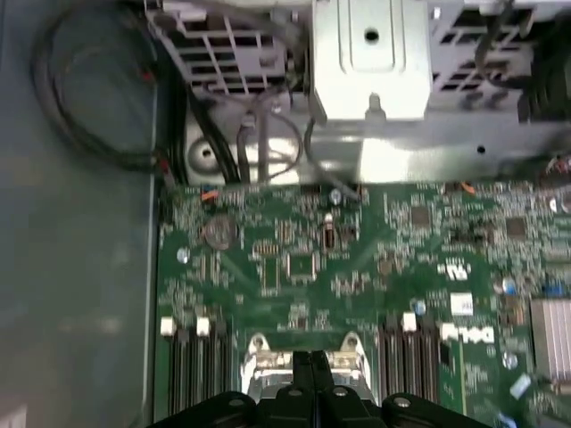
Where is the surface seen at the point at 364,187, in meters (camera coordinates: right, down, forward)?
(0.050, -0.019, 0.220)

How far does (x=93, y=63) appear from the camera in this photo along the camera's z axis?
154 mm

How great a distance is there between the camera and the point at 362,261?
0.215m

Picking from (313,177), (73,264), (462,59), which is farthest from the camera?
(313,177)

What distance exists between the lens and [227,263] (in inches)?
8.55

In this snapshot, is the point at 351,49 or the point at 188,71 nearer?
the point at 351,49

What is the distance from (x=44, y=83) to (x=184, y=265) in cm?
12.3

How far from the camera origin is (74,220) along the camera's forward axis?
0.141 metres

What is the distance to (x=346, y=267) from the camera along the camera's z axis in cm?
21.5

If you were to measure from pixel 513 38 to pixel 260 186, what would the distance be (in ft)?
0.506

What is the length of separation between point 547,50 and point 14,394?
256 millimetres

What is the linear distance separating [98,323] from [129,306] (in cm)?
3.0

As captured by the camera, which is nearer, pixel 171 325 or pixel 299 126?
pixel 171 325

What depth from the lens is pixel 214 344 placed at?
20.9cm

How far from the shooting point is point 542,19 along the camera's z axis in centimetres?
15.9

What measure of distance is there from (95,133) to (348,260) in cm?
15.0

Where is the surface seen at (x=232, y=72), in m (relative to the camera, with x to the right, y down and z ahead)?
(-0.030, -0.086, 0.206)

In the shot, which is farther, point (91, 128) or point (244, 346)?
point (244, 346)

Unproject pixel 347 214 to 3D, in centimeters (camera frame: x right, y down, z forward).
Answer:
(3.9, -0.3, 21.8)

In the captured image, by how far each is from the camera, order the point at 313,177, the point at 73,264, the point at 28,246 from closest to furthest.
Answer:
the point at 28,246 → the point at 73,264 → the point at 313,177

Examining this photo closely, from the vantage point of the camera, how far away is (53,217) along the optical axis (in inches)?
5.10

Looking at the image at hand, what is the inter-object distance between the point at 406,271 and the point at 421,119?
10.4 cm

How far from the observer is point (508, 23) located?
0.529 ft
